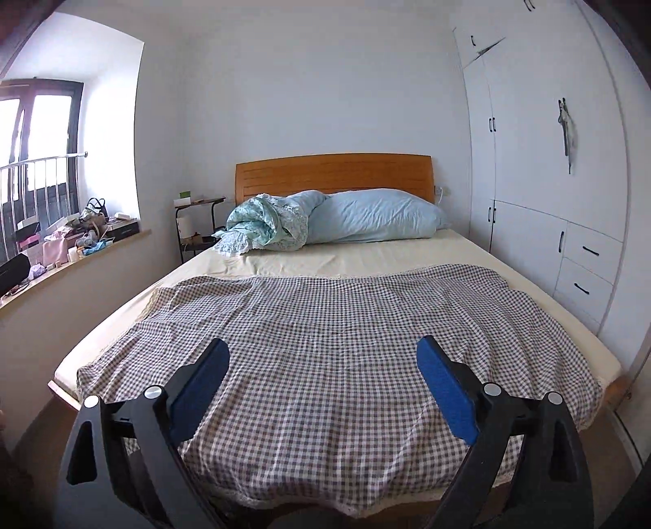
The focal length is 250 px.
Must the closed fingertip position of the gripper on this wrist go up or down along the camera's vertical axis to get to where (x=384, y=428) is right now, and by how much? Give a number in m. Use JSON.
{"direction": "down", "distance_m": 0.230}

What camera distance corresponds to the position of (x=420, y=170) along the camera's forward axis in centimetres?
189.0

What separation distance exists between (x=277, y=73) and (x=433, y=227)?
1.880 m

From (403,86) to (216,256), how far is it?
6.737 feet

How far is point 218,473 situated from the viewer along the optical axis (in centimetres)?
28.1

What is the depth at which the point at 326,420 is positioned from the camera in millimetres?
367

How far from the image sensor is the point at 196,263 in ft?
4.065

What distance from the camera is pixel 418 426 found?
330 mm

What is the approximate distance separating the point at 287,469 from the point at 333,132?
86.29 inches

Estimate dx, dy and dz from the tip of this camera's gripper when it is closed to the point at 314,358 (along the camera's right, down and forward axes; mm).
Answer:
(-22, 166, 419)

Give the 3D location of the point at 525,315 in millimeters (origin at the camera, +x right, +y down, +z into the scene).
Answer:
(620, 142, 578)

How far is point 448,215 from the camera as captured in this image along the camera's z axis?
2.060m

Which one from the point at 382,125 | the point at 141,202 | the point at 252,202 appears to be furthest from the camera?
the point at 382,125

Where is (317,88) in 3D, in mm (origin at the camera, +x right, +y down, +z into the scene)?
(-51, -1576, 1768)

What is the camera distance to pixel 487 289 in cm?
75.1

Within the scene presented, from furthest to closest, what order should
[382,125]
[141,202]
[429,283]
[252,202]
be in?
[382,125] → [141,202] → [252,202] → [429,283]

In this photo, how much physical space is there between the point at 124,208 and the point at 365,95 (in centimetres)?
218.8

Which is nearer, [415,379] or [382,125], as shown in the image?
[415,379]

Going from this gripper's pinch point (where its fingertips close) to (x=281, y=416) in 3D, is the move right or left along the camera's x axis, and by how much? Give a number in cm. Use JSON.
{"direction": "left", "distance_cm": 7.4}

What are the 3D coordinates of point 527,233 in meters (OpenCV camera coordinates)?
(1.333, -0.238, 1.222)

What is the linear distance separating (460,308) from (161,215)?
213.6 cm

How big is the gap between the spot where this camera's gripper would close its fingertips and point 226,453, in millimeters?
346

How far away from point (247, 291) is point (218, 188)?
1.664 metres

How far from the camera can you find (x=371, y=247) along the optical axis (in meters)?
1.360

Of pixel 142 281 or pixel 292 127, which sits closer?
pixel 142 281

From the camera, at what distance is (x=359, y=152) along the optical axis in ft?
6.411

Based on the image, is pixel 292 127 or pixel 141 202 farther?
pixel 292 127
